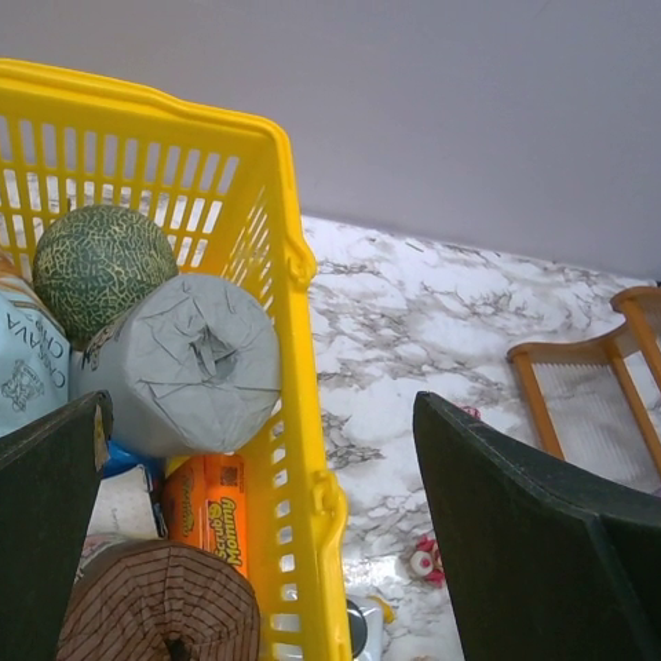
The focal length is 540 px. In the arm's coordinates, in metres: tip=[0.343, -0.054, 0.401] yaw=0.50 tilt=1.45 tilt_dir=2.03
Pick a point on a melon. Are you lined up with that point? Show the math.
Melon: at (103, 255)
Spot straight below the gripper: (141, 590)
Error right in the image ≈ -0.070 m
Error up in the image ≈ 0.201 m
Image right, in the arm's axes = (cos(yaw), sin(yaw)) = (cos(0.50), sin(0.50)) = (0.878, 0.479)
Image up, in the arm's axes = (-sin(yaw), cos(yaw)) = (-0.479, 0.878)
Move = error right × image right + error up × image up = -0.070 × (0.878, 0.479) + 0.201 × (-0.479, 0.878) = (-0.158, 0.143) m
Target = tip + move = (0.343, -0.054) + (-0.158, 0.143) = (0.185, 0.089) m
Distance to move = √((-0.158)² + 0.143²) = 0.213 m
Lined up (within 0.02 m)? 0.213 ≥ 0.02, so no
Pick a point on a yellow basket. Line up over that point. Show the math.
Yellow basket: at (26, 141)
Spot straight below the gripper: (141, 590)
Error right in the image ≈ -0.146 m
Error up in the image ≈ 0.295 m
Image right, in the arm's axes = (cos(yaw), sin(yaw)) = (cos(0.50), sin(0.50)) = (0.878, 0.479)
Image up, in the arm's axes = (-sin(yaw), cos(yaw)) = (-0.479, 0.878)
Move = error right × image right + error up × image up = -0.146 × (0.878, 0.479) + 0.295 × (-0.479, 0.878) = (-0.269, 0.189) m
Target = tip + move = (0.343, -0.054) + (-0.269, 0.189) = (0.074, 0.135) m
Distance to move = √((-0.269)² + 0.189²) = 0.329 m
Lined up already (within 0.02 m)? 0.329 ≥ 0.02, so no
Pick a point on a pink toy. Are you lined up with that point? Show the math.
Pink toy: at (427, 568)
Spot straight below the gripper: (141, 590)
Error right in the image ≈ 0.266 m
Error up in the image ≈ 0.027 m
Image right, in the arm's axes = (cos(yaw), sin(yaw)) = (cos(0.50), sin(0.50)) = (0.878, 0.479)
Image up, in the arm's axes = (-sin(yaw), cos(yaw)) = (-0.479, 0.878)
Move = error right × image right + error up × image up = 0.266 × (0.878, 0.479) + 0.027 × (-0.479, 0.878) = (0.221, 0.151) m
Target = tip + move = (0.343, -0.054) + (0.221, 0.151) = (0.564, 0.097) m
Distance to move = √(0.221² + 0.151²) = 0.268 m
Lined up (within 0.02 m)? 0.268 ≥ 0.02, so no
